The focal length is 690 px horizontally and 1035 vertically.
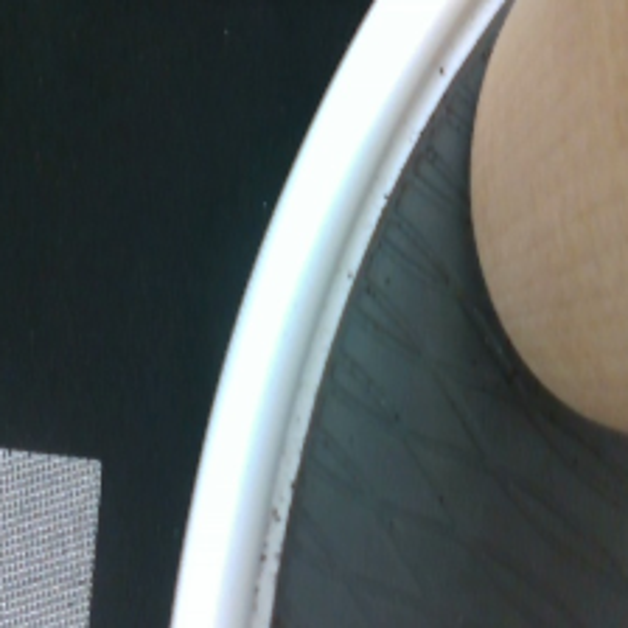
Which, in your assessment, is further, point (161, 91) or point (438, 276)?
point (161, 91)

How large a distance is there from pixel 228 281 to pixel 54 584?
113 millimetres

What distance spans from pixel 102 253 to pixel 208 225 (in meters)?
0.048

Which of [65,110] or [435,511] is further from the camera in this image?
[65,110]

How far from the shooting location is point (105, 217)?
0.309 meters

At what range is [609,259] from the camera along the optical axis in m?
0.073

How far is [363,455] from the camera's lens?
0.417ft

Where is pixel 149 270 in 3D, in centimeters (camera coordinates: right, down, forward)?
(-7.8, -1.3, 30.8)

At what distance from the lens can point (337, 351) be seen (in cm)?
12.7

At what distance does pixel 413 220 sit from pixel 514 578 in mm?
48

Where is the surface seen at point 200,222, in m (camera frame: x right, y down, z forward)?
(-0.056, -0.028, 0.310)

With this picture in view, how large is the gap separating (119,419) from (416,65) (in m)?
0.215

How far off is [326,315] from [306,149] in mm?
20

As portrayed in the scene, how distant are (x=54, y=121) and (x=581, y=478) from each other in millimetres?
262

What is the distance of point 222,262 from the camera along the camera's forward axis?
12.14 inches

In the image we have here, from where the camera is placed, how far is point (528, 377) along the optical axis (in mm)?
129

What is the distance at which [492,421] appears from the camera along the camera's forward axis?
128mm

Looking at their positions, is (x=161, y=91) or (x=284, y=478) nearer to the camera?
(x=284, y=478)

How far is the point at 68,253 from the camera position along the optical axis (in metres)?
0.308

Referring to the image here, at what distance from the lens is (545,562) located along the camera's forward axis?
12.8 cm

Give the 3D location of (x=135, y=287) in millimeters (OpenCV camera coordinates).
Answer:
(-84, -8, 307)
